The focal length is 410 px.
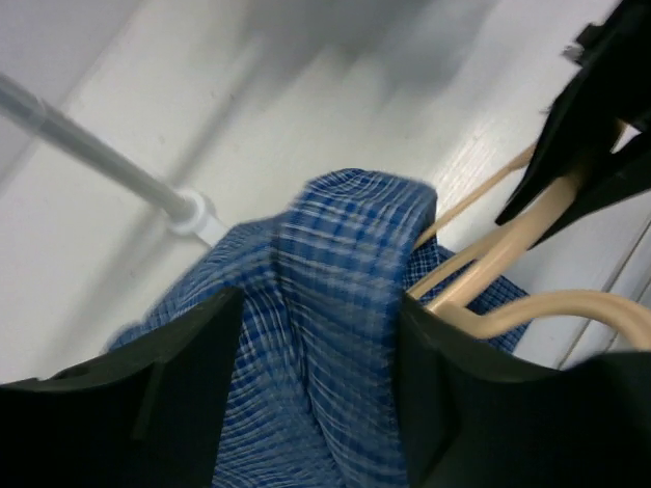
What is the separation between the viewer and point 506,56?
0.496 metres

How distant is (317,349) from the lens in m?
0.142

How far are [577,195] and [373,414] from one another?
0.454 feet

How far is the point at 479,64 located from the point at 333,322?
0.481 meters

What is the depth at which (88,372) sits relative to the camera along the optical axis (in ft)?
0.236

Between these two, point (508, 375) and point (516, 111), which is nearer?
point (508, 375)

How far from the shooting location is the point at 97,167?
1.075ft

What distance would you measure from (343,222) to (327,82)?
0.436 m

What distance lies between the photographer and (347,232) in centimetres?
13.4

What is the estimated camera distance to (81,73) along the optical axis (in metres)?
0.557

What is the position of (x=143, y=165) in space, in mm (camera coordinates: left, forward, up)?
(246, 538, 107)

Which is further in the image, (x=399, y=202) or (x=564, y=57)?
(x=564, y=57)

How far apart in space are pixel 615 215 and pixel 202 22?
59.0 centimetres

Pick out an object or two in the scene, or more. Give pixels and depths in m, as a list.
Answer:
- shirt [333,306]: 0.131 m

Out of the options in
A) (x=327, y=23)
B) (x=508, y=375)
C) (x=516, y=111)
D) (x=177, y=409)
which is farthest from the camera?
(x=327, y=23)

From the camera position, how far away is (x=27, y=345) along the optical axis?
511 millimetres

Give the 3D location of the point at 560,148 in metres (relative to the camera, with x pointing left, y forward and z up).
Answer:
(-0.105, 0.178, 0.043)

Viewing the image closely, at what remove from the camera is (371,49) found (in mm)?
524
